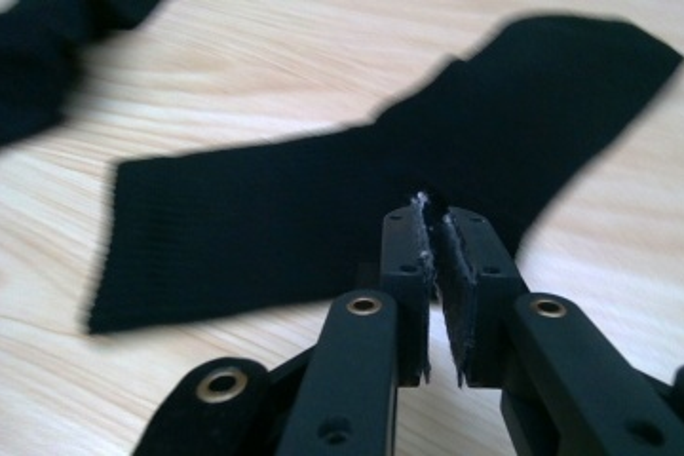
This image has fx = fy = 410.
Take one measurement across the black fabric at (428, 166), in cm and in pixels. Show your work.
Physical size ≈ 24.7 cm
Edge pixels: (100, 285), (665, 81)
Size in pixels = √((665 - 100)² + (285 - 81)²) = 601 px
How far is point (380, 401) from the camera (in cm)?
5.1
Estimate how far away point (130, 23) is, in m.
0.22
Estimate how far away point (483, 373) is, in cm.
7.7
